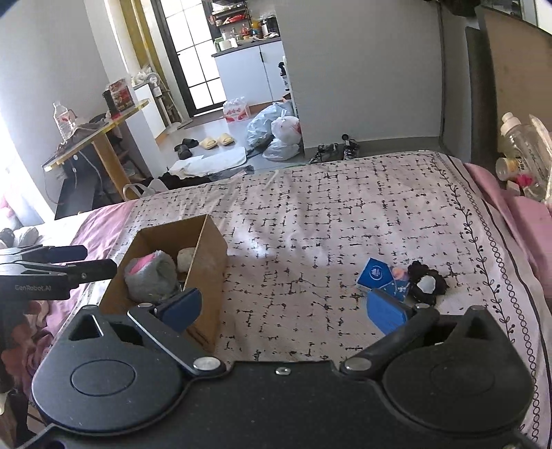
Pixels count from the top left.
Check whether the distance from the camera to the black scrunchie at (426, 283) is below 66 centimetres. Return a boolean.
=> true
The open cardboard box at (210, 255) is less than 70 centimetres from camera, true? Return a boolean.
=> true
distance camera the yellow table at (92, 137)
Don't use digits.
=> sixty-seven centimetres
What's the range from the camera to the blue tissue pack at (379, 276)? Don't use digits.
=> thirty-four centimetres
